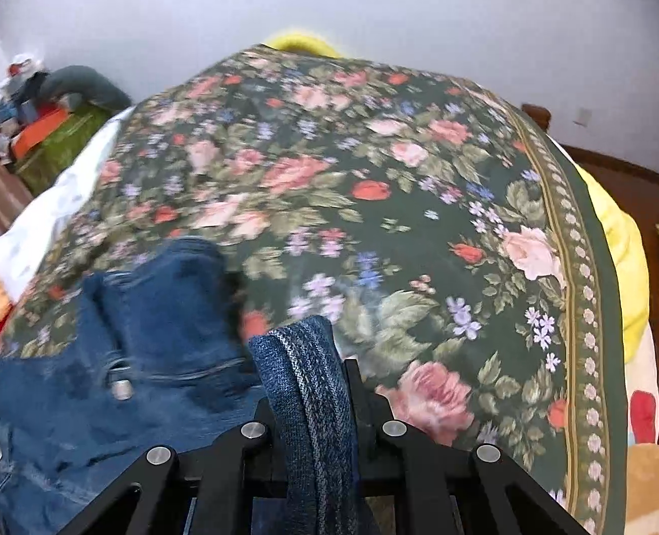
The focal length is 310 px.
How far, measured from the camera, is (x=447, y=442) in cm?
13.9

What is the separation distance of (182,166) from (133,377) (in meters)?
0.30

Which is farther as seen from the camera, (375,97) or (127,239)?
(375,97)

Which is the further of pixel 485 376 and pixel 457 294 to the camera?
pixel 457 294

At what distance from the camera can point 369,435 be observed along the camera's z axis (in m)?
0.08

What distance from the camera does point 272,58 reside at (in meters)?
0.44

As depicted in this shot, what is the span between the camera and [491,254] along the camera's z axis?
0.20 meters

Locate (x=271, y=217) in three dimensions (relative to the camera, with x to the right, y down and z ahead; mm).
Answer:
(-43, -38, 229)

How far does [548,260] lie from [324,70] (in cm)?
42.6

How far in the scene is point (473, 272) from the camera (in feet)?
0.62

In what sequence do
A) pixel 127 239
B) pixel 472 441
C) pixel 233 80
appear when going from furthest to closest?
pixel 233 80, pixel 127 239, pixel 472 441

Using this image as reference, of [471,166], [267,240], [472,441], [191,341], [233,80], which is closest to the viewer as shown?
[472,441]

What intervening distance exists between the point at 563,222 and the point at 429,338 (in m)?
0.17

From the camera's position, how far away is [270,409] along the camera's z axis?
0.08 metres

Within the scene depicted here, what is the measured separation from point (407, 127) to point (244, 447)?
33.0cm

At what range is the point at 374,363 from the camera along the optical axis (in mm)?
167

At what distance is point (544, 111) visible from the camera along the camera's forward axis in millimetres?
486

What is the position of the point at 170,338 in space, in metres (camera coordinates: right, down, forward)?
(-0.100, 0.043, 0.173)

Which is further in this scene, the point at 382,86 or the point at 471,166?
the point at 382,86

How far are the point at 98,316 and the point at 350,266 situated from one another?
0.22 meters

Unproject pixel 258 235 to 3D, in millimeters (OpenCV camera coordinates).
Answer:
(-50, -23, 216)

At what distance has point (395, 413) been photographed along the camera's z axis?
15.6 centimetres

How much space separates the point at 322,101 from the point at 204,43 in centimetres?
102.8
